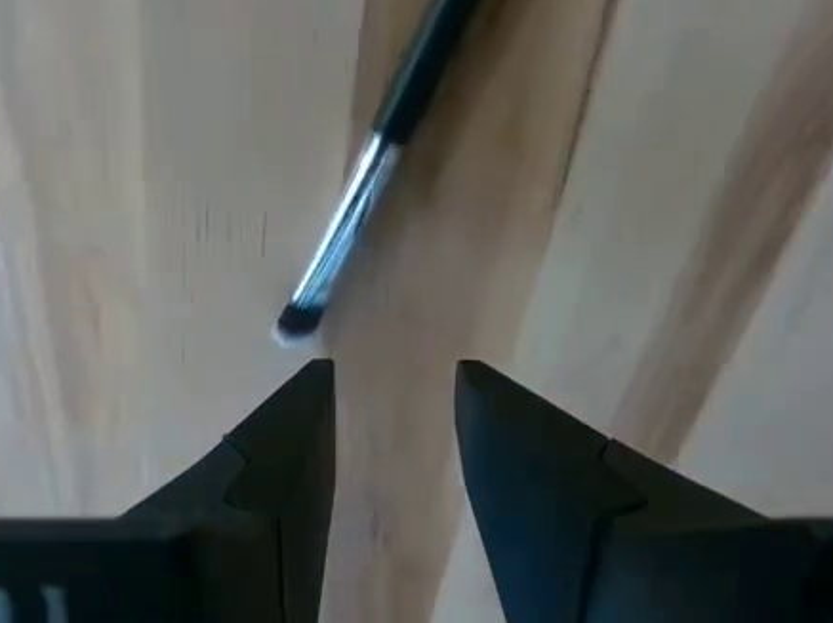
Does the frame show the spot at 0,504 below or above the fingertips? below
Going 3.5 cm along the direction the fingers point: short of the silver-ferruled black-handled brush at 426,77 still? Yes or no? no
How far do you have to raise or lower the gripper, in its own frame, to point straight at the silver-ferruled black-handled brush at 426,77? up: 5.3 cm
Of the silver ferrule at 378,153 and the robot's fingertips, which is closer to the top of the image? the silver ferrule at 378,153
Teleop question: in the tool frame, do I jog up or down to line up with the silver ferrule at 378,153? up
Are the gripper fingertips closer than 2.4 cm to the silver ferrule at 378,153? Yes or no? no
